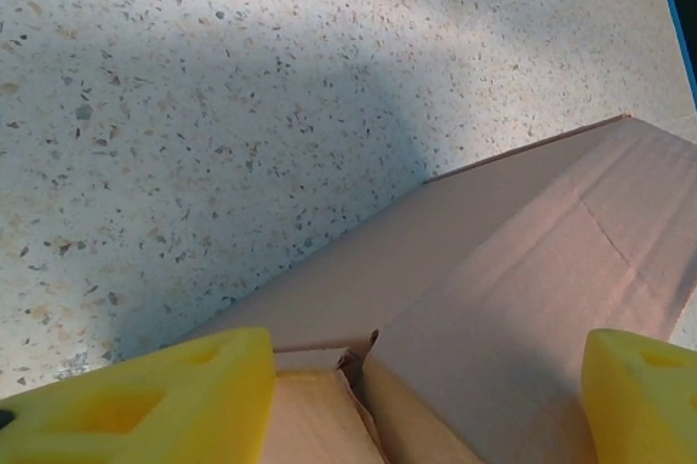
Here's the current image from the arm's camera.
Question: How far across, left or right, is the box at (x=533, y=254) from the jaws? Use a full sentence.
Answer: Measured left/right from the fingertips, the box at (x=533, y=254) sits 2.2cm to the right.

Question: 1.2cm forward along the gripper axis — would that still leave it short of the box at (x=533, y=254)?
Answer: yes

